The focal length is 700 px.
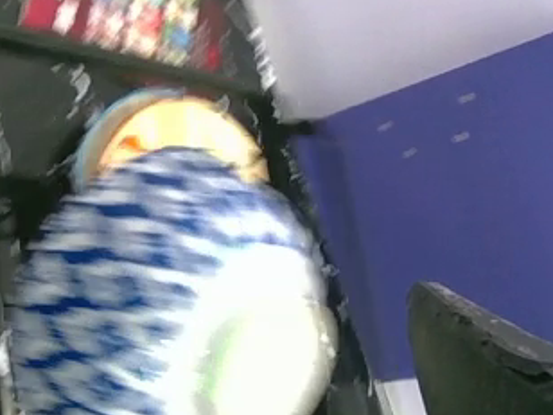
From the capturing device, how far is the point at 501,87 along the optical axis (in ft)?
2.028

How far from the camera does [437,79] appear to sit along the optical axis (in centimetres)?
65.0

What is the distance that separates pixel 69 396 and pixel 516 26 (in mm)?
605

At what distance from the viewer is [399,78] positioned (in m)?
0.758

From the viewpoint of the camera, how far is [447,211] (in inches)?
26.34

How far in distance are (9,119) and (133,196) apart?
0.310 meters

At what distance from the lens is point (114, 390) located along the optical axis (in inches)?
7.66

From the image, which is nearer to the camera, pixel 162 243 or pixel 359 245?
pixel 162 243

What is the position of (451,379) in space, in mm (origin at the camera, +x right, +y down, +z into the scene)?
(30, 30, 124)

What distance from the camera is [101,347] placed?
0.634 ft

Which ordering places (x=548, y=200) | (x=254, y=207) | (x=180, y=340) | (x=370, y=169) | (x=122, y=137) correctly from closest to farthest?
1. (x=180, y=340)
2. (x=254, y=207)
3. (x=122, y=137)
4. (x=548, y=200)
5. (x=370, y=169)

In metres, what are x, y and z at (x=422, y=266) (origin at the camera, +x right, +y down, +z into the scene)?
(0.140, 0.057, 0.696)

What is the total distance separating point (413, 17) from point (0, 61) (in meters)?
0.432

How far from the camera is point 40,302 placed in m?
0.200

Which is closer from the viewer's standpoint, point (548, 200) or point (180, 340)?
point (180, 340)

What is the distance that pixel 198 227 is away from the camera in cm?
20.6

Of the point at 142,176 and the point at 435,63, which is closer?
the point at 142,176

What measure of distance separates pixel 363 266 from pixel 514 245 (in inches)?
6.11

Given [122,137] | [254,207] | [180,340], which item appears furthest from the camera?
[122,137]

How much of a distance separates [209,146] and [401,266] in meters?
0.240

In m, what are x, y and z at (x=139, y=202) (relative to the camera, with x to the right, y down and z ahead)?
(-0.041, -0.002, 0.207)

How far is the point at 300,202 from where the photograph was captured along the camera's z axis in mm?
724

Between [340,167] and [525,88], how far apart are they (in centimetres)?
19.5
